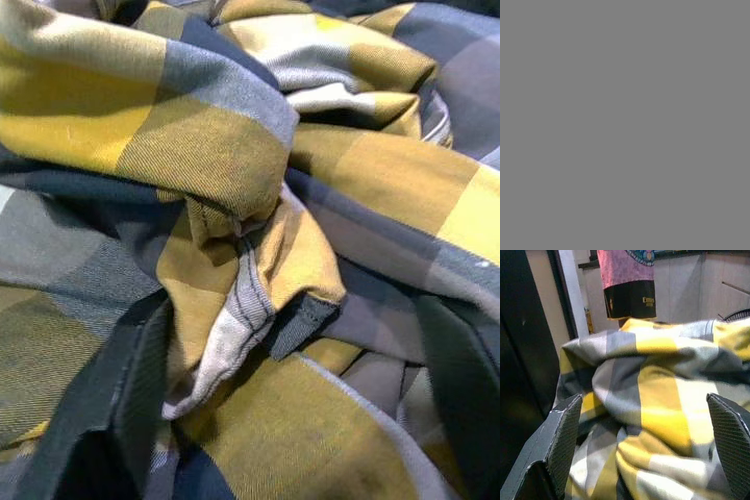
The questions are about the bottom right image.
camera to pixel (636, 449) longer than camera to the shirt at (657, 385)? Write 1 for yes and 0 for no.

0

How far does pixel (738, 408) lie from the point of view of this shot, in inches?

Approximately 3.7 in.

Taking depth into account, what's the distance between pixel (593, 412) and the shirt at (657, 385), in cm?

Approximately 7.6 cm.

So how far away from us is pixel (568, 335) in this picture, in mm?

Approximately 1046 mm.

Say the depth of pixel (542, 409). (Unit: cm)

Approximately 29.3 cm.

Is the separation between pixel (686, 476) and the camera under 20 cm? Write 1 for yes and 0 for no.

1

